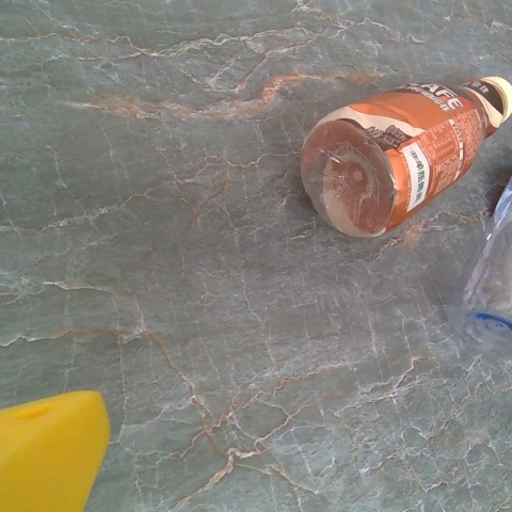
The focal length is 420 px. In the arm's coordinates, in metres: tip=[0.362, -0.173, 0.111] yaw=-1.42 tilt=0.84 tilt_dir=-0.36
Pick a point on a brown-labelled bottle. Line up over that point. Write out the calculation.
Brown-labelled bottle: at (400, 160)
Where the gripper would land: (208, 391)
Error right in the image ≈ 0.057 m
Error up in the image ≈ 0.089 m
Image right, in the arm's axes = (cos(yaw), sin(yaw)) = (cos(-1.42), sin(-1.42)) = (0.150, -0.989)
Image up, in the arm's axes = (-sin(yaw), cos(yaw)) = (0.989, 0.150)
Move = error right * image right + error up * image up = 0.057 * (0.150, -0.989) + 0.089 * (0.989, 0.150) = (0.097, -0.043) m
Target = tip + move = (0.362, -0.173) + (0.097, -0.043) = (0.459, -0.216) m
Length of the move = sqrt(0.097^2 + (-0.043)^2) = 0.106 m
Lined up already (within 0.02 m)? 0.106 >= 0.02, so no
